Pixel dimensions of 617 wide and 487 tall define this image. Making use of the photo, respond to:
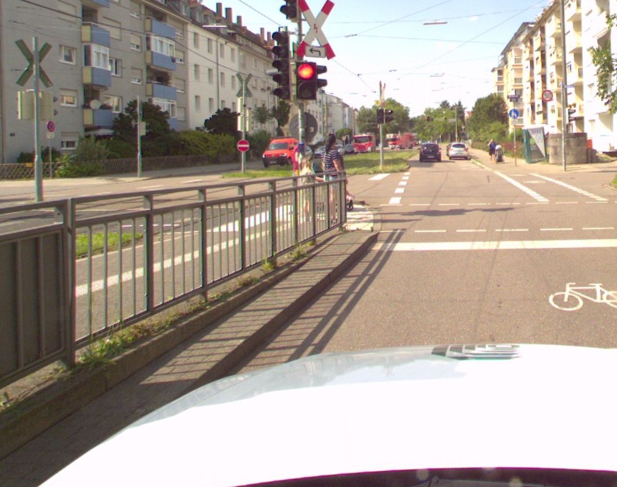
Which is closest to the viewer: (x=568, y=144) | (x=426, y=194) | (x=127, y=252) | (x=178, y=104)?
(x=127, y=252)

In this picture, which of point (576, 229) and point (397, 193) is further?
point (397, 193)

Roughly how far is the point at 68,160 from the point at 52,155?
1.09 m

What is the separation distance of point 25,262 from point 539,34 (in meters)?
62.2

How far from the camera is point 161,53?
167 feet

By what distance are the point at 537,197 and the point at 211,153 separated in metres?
37.7

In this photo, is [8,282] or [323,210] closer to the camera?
[8,282]

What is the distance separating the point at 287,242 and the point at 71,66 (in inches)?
1452

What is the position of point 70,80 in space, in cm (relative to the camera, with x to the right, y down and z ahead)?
(-1451, -1050, 3906)

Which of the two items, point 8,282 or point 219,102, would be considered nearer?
point 8,282

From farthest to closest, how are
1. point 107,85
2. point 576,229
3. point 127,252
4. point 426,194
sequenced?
point 107,85, point 426,194, point 576,229, point 127,252

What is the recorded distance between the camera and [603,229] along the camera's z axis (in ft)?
25.4

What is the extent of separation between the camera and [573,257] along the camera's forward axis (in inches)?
248

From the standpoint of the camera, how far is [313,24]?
10.8 metres

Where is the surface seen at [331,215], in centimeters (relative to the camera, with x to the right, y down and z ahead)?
(39, -40, 847)

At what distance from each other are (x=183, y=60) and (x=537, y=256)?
54681 millimetres

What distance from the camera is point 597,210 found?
9.92m

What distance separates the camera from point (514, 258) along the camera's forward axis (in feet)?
21.1

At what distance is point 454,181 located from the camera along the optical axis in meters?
19.7

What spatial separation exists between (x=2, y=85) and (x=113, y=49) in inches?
416

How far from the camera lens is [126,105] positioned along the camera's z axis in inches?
1658

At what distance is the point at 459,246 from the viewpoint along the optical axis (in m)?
7.46

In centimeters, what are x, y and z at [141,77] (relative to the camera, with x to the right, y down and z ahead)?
(-1331, -1388, 4934)
